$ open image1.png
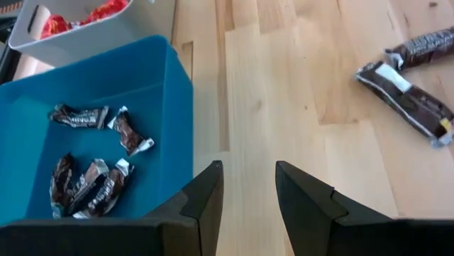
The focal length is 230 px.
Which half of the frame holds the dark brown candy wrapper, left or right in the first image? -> Right
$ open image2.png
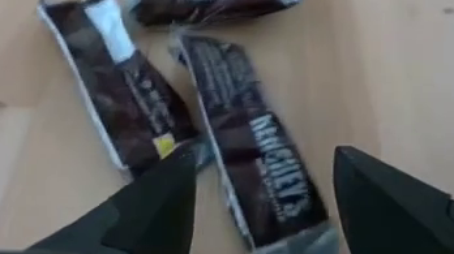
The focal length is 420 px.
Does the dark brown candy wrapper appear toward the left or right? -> Left
